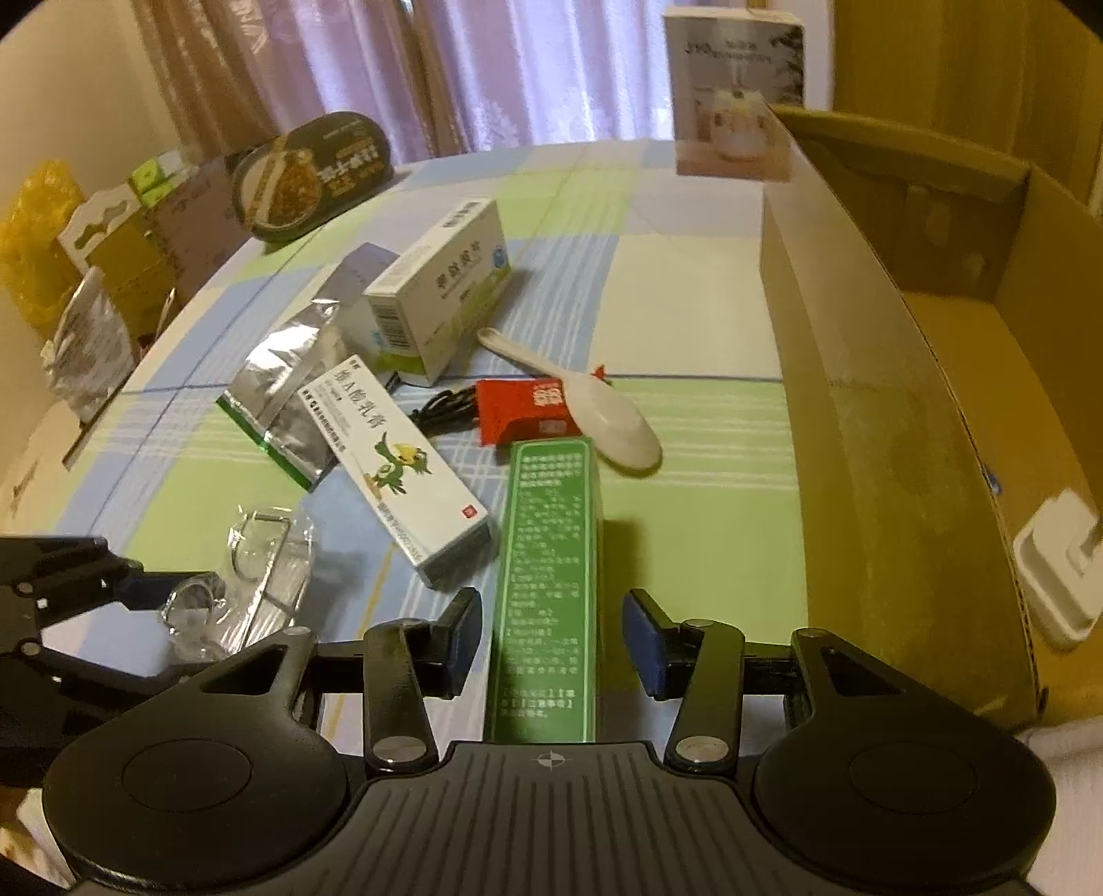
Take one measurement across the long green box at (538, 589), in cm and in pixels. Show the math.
True span ≈ 2.5 cm
Opposite edges: (496, 588), (596, 591)
Apparent span = √((596 - 496)² + (591 - 588)²) = 100 px
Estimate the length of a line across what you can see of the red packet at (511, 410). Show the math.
True span ≈ 4.7 cm
Opposite edges: (476, 416), (565, 402)
Apparent span = √((565 - 476)² + (416 - 402)²) = 90 px
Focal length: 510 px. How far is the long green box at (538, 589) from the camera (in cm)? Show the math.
Distance from the camera = focal length · true span / apparent span = 510 · 2.5 / 100 = 12.8 cm
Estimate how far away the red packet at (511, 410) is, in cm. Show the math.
Distance from the camera = focal length · true span / apparent span = 510 · 4.7 / 90 = 26.6 cm
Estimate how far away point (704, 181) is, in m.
0.44
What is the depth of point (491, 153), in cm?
58.0
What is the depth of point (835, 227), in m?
0.14
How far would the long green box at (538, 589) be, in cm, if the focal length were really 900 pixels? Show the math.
Distance from the camera = focal length · true span / apparent span = 900 · 2.5 / 100 = 22.5 cm
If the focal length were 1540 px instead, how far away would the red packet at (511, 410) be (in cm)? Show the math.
Distance from the camera = focal length · true span / apparent span = 1540 · 4.7 / 90 = 80.4 cm
